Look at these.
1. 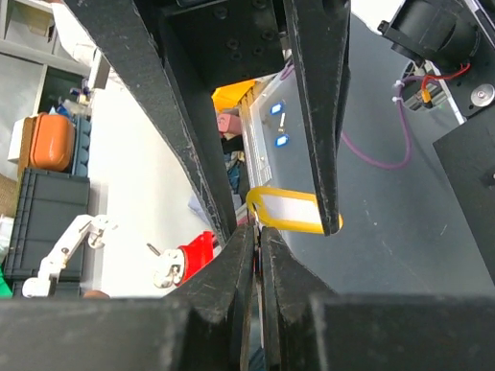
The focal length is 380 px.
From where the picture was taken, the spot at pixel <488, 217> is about 17.3 inches away.
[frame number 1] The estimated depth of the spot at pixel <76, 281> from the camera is 77.1 inches.
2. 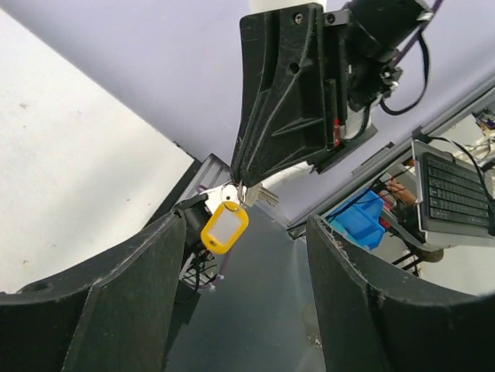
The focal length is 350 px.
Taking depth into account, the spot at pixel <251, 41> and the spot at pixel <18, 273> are 18.9 inches apart.
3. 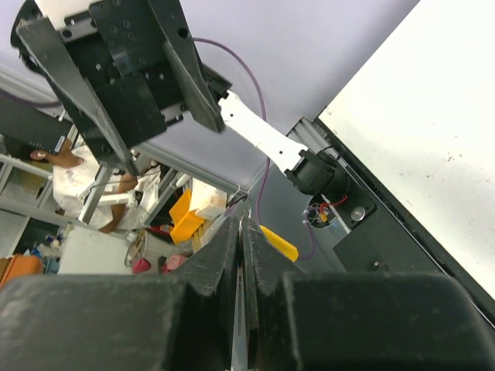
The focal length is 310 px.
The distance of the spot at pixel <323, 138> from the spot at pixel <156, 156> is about 17.2 inches.
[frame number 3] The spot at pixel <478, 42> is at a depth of 21.7 inches.
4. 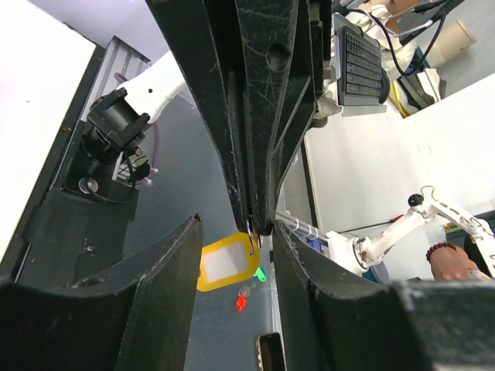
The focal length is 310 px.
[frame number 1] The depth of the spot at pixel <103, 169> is 98.5 inches.
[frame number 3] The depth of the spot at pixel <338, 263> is 23.7 inches.
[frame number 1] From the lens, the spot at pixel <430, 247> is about 19.7 inches away.
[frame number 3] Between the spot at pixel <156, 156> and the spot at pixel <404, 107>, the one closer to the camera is the spot at pixel <404, 107>.
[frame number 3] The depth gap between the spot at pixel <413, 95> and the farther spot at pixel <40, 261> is 63.1 inches.
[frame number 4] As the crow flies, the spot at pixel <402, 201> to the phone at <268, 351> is 73.4 inches.
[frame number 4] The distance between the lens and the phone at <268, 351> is 24.9 inches.
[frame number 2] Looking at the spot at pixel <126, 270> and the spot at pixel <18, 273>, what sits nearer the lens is the spot at pixel <126, 270>.
